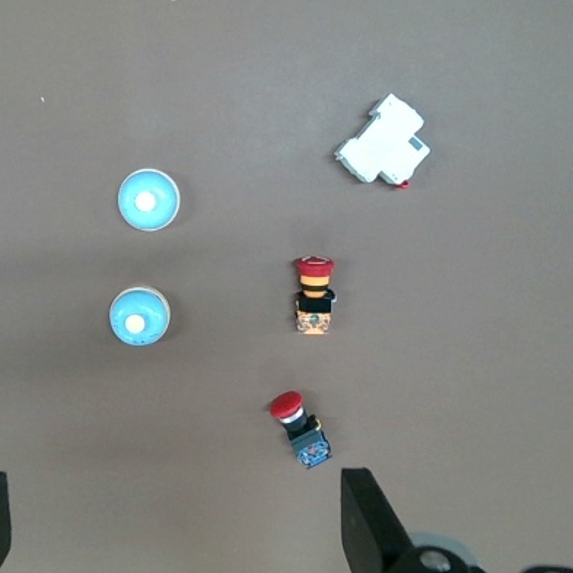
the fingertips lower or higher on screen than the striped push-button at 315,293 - Lower
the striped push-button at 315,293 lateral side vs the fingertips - Right
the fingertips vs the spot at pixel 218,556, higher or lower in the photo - Higher
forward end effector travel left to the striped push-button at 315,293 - 417 mm
